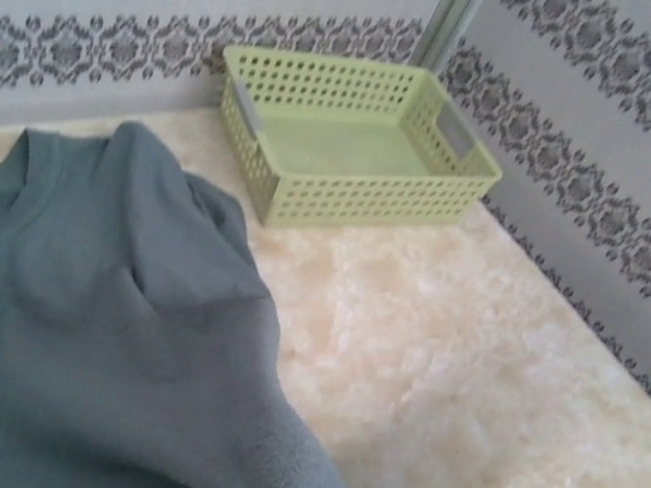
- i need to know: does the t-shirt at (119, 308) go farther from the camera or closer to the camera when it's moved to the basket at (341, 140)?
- farther
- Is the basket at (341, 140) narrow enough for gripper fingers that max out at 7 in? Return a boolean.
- false
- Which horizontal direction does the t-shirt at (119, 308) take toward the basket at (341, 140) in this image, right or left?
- right
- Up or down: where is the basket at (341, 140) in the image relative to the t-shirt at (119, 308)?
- up
